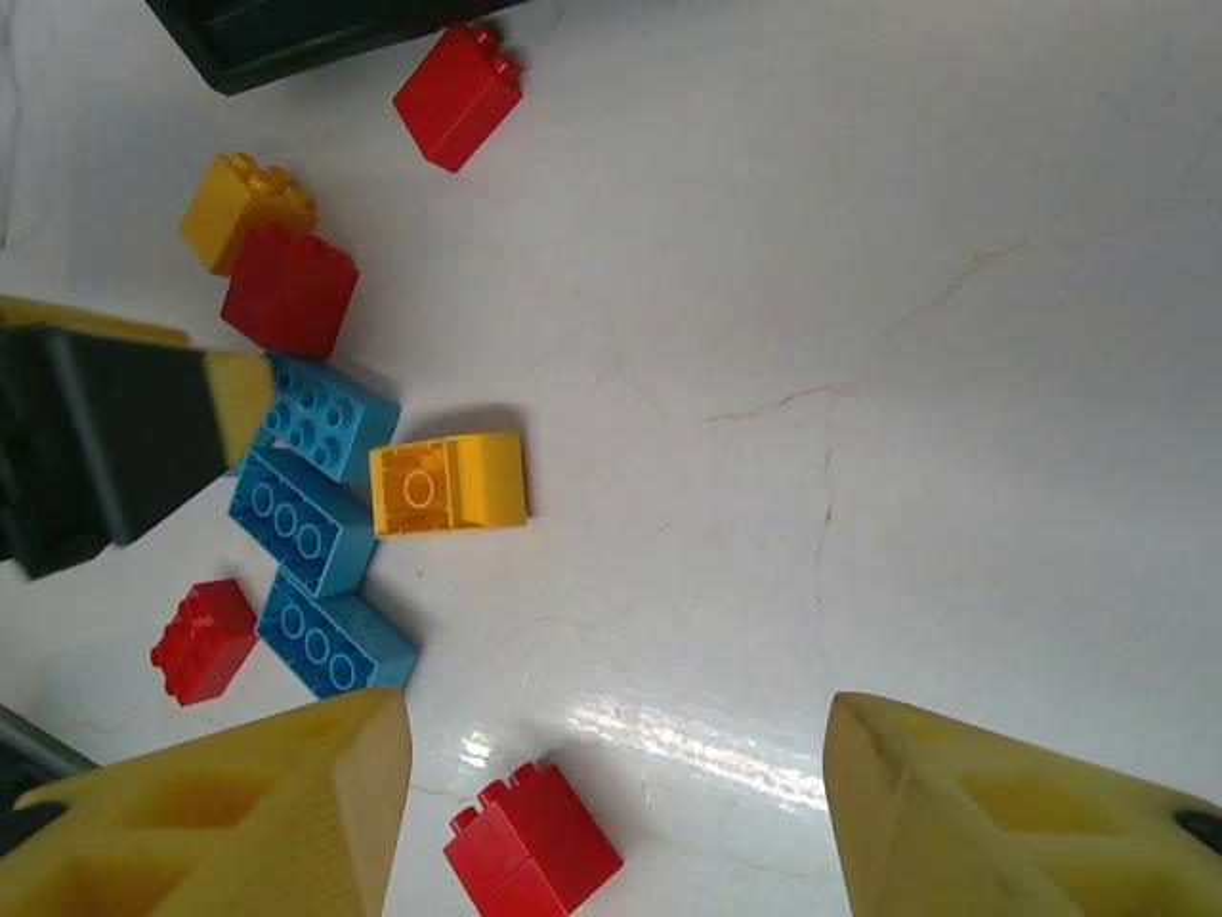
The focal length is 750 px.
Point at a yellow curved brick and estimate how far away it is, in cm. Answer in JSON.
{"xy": [451, 486], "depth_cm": 24.5}
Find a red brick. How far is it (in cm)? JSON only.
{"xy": [537, 853], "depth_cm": 22.0}
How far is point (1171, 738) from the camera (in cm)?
16.7
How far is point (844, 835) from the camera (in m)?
0.087
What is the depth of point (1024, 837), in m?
0.060
